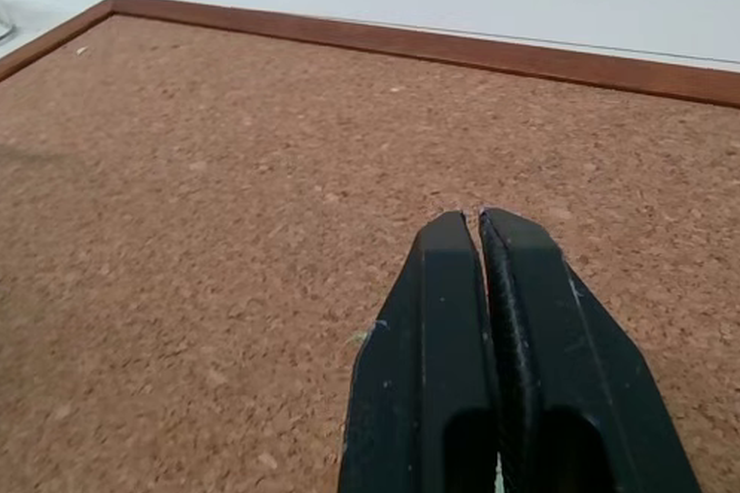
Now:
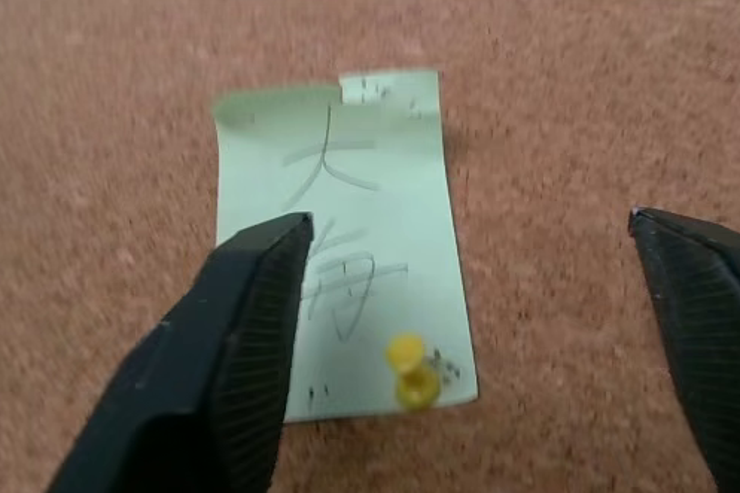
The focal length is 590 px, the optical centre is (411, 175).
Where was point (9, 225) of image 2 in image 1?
[141, 401]
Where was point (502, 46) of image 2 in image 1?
[660, 216]
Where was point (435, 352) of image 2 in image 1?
out of view
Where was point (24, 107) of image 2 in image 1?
[151, 248]
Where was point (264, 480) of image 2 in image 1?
on the gripper
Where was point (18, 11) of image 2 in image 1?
[141, 127]
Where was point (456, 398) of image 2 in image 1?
out of view
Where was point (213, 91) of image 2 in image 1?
[346, 247]
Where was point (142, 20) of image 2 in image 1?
[265, 148]
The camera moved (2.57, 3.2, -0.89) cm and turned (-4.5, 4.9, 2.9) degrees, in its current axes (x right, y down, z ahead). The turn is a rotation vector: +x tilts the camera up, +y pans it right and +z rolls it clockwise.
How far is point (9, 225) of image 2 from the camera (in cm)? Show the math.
Same point in image 1: (141, 401)
Lens distortion: small
With the camera's turn undone = (141, 401) rotated by (4.5, -4.9, -2.9) degrees = (97, 372)
Parallax in y = 372 - 225 = 147 px
Pixels from centre = 372 - 175 = 197 px
Depth = (focal length * move down - pixels from centre * move ahead) / parallax = (590 * 3.2 - 197 * (-0.89)) / 147 = (1888 - (-175.33)) / 147 = 2063.33 / 147 = 14.0 cm
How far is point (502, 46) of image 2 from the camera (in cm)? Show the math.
Same point in image 1: (660, 216)
Lens distortion: small
With the camera's turn undone = (660, 216) rotated by (4.5, -4.9, -2.9) degrees = (603, 158)
Parallax in y = 158 - 46 = 112 px
Pixels from centre = 158 - 175 = -17 px
Depth = (focal length * move down - pixels from centre * move ahead) / parallax = (590 * 3.2 - (-17) * (-0.89)) / 112 = (1888 - 15.13) / 112 = 1872.87 / 112 = 16.7 cm
